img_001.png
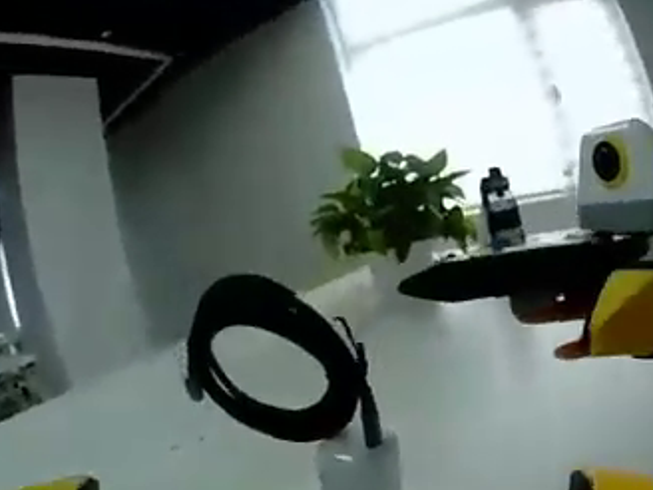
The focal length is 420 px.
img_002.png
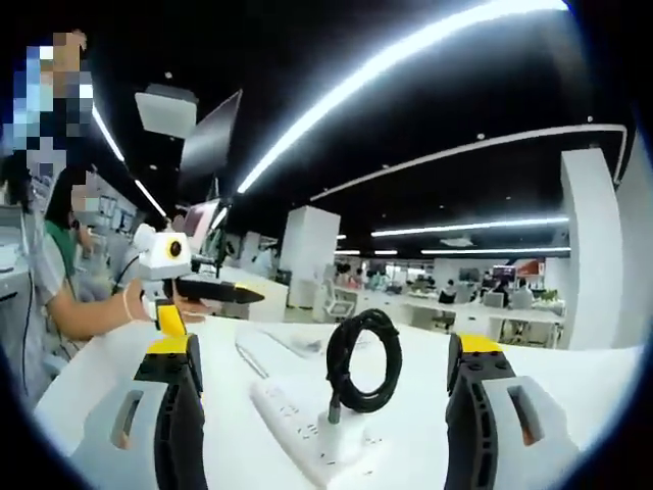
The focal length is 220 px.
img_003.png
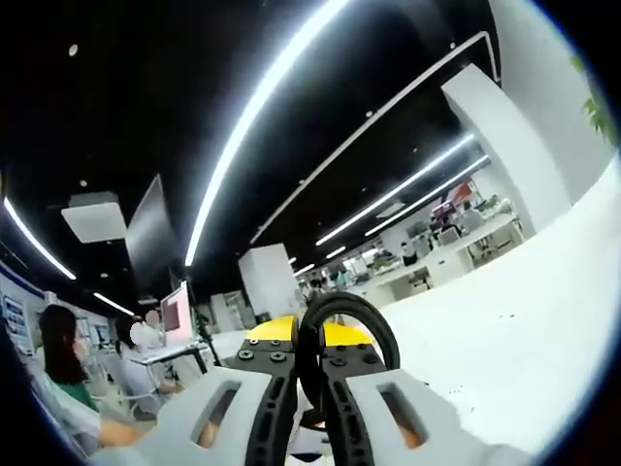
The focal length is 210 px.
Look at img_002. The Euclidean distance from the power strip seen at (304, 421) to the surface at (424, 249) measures 546.8 cm.
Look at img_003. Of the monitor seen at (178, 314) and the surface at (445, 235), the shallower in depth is the monitor seen at (178, 314).
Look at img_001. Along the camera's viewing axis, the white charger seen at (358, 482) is 19.4 cm out.
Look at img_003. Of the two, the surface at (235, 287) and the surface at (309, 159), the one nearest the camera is the surface at (309, 159).
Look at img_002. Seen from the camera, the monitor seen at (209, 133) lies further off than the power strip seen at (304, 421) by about 61.9 cm.
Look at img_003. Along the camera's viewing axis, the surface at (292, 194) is 361.6 cm out.
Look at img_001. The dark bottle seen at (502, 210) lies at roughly 80.4 cm from the camera.
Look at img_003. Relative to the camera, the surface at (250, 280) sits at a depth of 481.8 cm.
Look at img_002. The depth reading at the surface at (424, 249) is 502.4 cm.
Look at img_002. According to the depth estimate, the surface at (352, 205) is 497.8 cm from the camera.
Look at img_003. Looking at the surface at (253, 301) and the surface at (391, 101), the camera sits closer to the surface at (391, 101).
